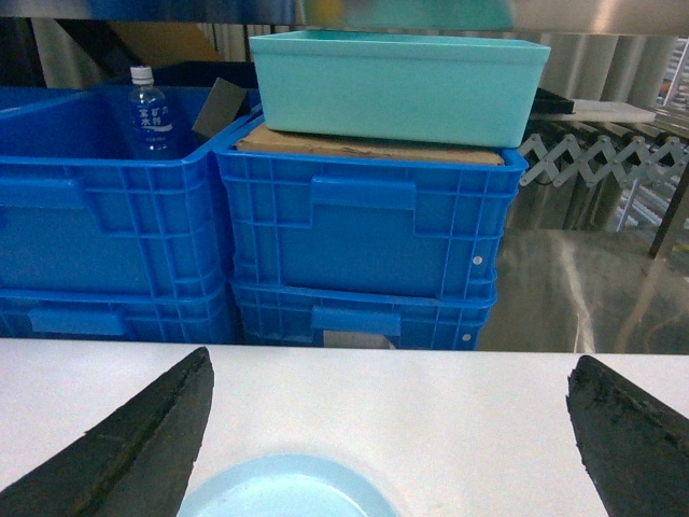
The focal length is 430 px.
1. Which is the far one, the point at (210,477) or the point at (434,157)?
It would be the point at (434,157).
2. Can you tell how far the point at (60,389) is from the camera (centimetres)?
Looks like 42.8 cm.
3. How far back from the lens is the teal bin at pixel (398,85) (centimetres)?
Roughly 45.9 cm from the viewpoint.
4. Let me know the depth of the point at (103,352). [centimetres]
Roughly 47.4 cm.
5. What's the z-distance of the point at (199,297) from the camera (centimetres)?
Roughly 47.6 cm from the viewpoint.
6. Distance of the point at (168,173) from the lens (centimetres)?
The point at (168,173) sits about 40.5 cm away.
